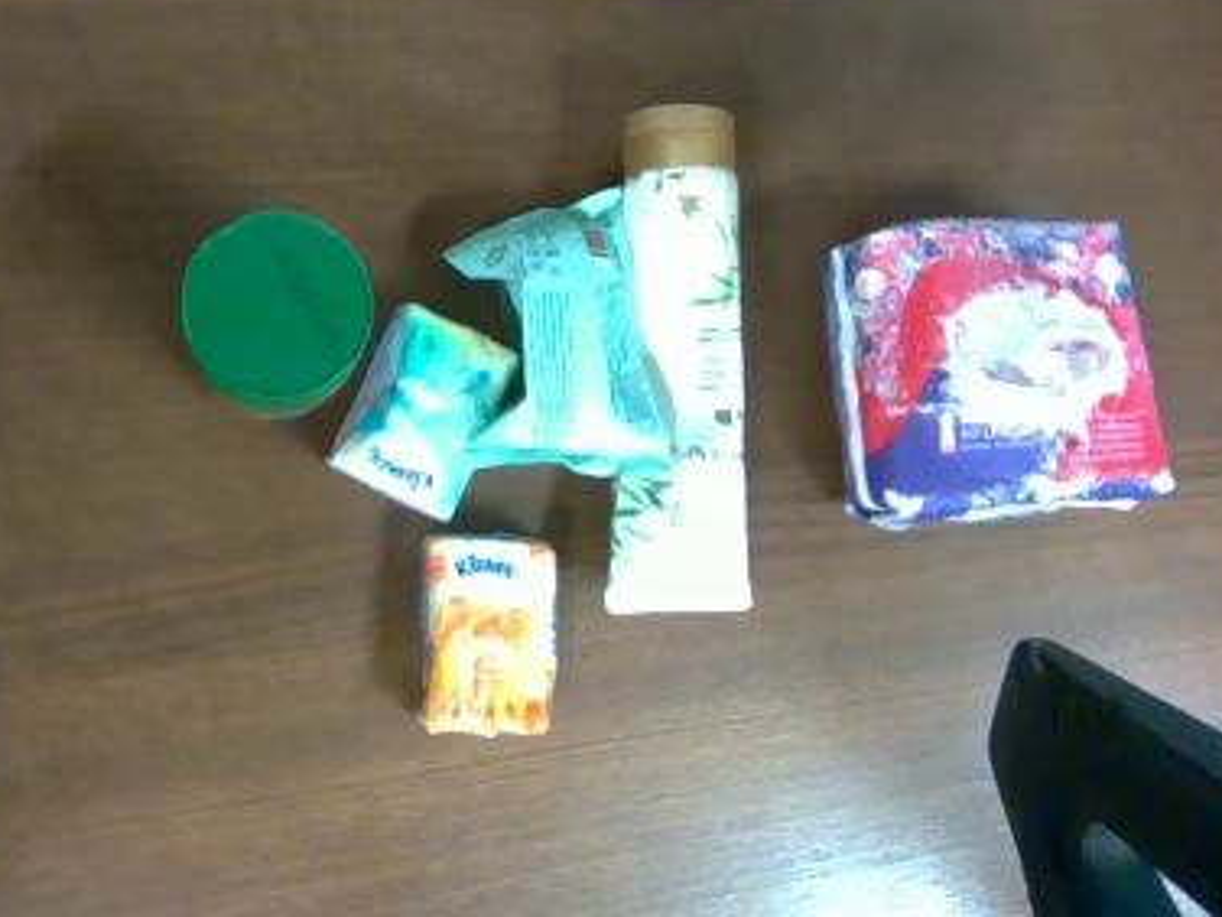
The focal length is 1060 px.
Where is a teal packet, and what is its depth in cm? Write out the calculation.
Pixel: (437, 375)
Edge pixels: (387, 493), (462, 327)
Size in pixels = sqrt((462 - 387)^2 + (493 - 327)^2) = 182 px
Physical size ≈ 7.2 cm
Depth = focal length * physical size / size in pixels = 1060 * 7.2 / 182 = 41.9 cm
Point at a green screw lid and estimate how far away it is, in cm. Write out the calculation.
Pixel: (277, 300)
Edge pixels: (277, 212), (277, 414)
Size in pixels = 414 - 212 = 202 px
Physical size ≈ 6.9 cm
Depth = focal length * physical size / size in pixels = 1060 * 6.9 / 202 = 36.2 cm
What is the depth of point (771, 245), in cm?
49.5
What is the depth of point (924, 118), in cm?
52.3
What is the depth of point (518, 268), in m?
0.423
